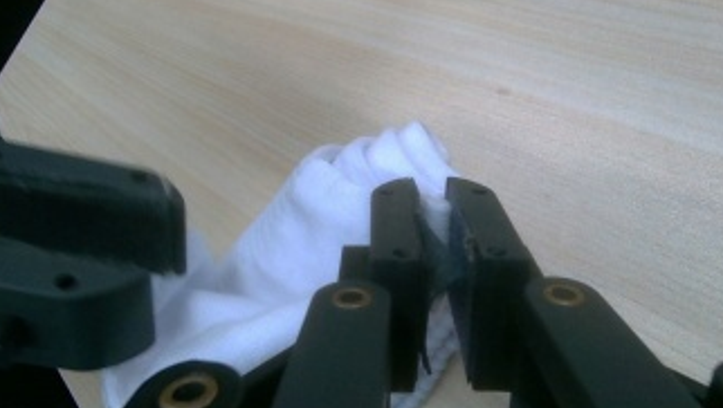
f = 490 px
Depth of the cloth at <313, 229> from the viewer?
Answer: Approx. 10 cm.
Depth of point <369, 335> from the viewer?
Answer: Approx. 6 cm.
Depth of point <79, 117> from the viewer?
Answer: Approx. 29 cm.
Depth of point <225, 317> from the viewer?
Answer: Approx. 10 cm.
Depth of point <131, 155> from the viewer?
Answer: Approx. 25 cm.
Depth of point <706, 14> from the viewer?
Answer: Approx. 13 cm.
